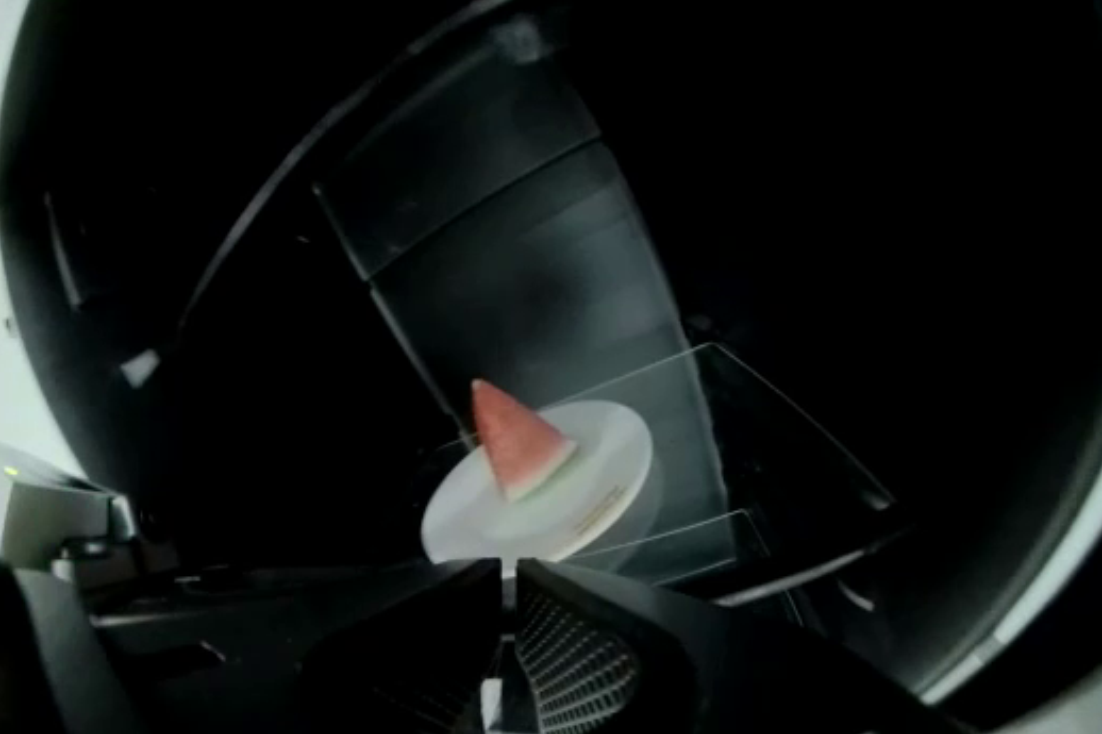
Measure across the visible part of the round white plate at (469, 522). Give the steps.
Real span ≈ 14.7 cm
Edges: (431, 556), (647, 428)
Apparent span = √((647 − 431)² + (556 − 428)²) = 251 px
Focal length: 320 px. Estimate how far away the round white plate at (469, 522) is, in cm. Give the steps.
Depth = focal length × real span ÷ apparent span = 320 × 14.7 ÷ 251 = 18.7 cm
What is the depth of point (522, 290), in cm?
31.7
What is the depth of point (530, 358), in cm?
34.6
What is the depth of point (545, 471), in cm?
18.9
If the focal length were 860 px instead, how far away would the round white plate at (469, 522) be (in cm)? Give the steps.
Depth = focal length × real span ÷ apparent span = 860 × 14.7 ÷ 251 = 50.4 cm
